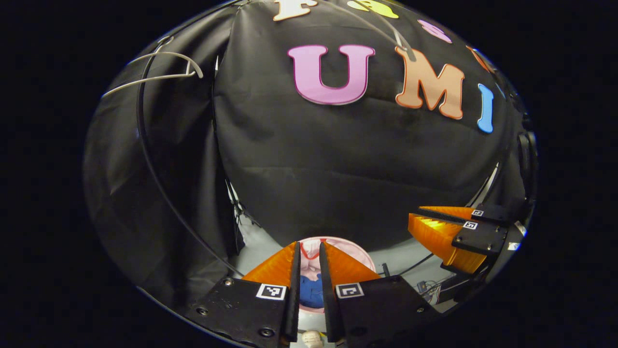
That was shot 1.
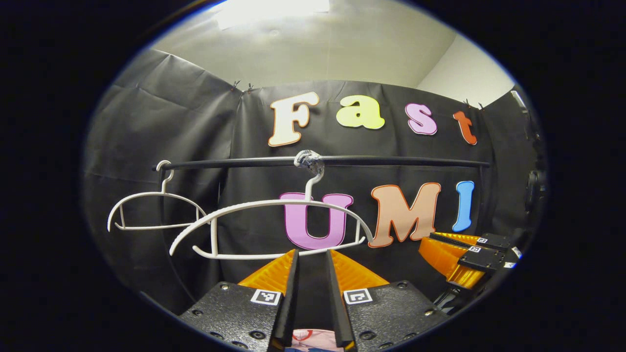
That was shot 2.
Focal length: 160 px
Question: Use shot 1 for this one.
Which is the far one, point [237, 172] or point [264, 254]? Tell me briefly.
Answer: Point [264, 254] is more distant.

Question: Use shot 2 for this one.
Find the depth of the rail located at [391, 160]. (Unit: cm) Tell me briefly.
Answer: 23.0 centimeters, roughly.

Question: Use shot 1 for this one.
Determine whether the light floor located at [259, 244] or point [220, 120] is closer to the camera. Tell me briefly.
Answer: The nearer one is point [220, 120].

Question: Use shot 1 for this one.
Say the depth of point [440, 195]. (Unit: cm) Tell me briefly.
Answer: The camera is 50.8 centimeters from point [440, 195].

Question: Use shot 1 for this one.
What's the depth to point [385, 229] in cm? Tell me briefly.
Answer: 66.8 centimeters.

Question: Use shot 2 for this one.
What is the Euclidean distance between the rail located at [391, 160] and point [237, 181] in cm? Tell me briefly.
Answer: Best guess: 69.5 centimeters.

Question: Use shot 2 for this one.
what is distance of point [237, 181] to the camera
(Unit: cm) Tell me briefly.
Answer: I'd say 71.3 centimeters.

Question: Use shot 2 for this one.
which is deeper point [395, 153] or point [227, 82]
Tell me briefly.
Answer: Point [227, 82] lies farther out.

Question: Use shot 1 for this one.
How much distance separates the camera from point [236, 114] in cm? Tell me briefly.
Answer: That's 53.4 centimeters.

